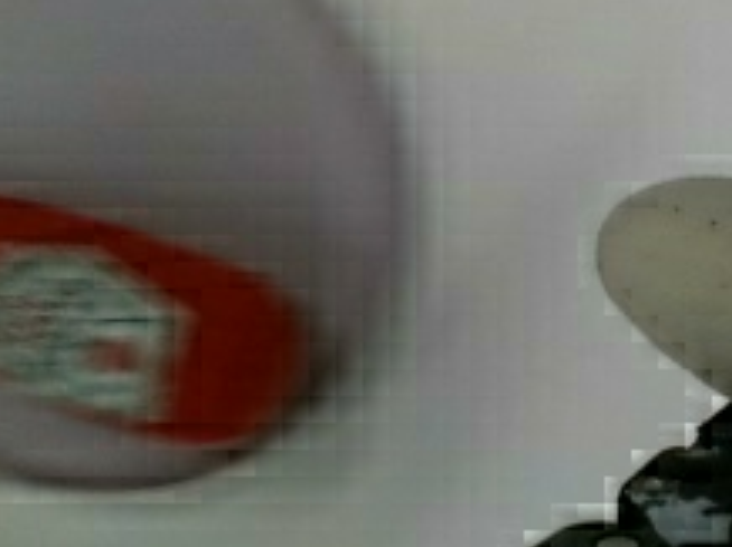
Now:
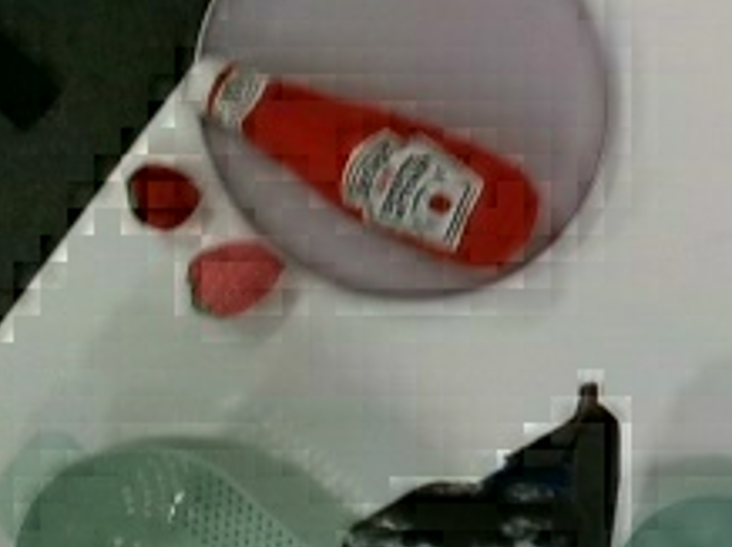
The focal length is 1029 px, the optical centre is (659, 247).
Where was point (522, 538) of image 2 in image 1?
on the gripper
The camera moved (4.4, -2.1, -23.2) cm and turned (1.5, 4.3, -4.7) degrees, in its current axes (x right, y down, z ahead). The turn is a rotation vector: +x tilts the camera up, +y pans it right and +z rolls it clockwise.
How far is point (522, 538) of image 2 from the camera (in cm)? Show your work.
Match in image 1: it moves with the camera, so can't triangulate
Depth ≈ 11.0 cm
